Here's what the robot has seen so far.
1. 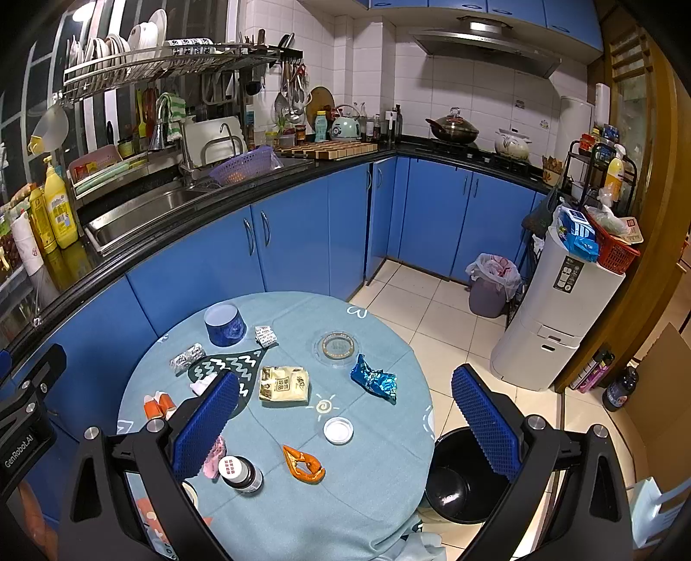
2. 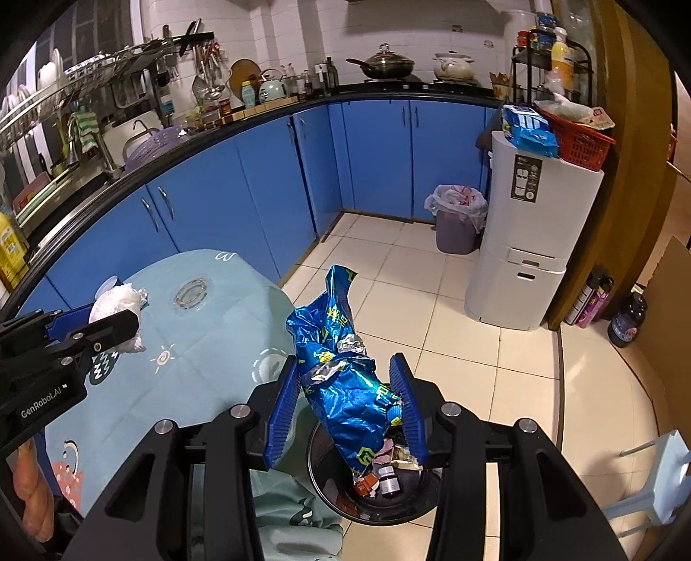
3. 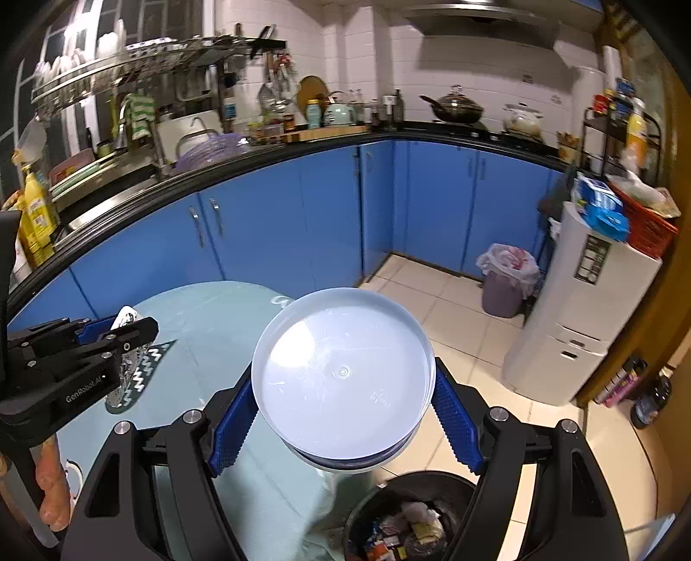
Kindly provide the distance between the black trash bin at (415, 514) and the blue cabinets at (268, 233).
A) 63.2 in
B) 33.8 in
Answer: B
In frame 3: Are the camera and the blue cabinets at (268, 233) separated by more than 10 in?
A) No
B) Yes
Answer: B
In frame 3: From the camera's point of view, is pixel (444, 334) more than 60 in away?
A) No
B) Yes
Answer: A
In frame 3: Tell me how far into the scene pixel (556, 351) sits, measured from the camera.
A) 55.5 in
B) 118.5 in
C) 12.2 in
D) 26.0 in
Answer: D
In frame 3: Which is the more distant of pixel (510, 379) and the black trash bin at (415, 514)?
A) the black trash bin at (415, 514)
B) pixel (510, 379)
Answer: B
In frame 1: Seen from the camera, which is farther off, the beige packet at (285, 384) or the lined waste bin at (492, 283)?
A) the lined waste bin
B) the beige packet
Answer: A
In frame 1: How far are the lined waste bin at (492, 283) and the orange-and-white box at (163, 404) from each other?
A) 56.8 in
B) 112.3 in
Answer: A
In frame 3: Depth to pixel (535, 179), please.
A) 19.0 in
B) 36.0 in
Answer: B
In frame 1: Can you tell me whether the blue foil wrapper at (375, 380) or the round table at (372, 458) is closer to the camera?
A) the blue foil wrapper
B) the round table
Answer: B
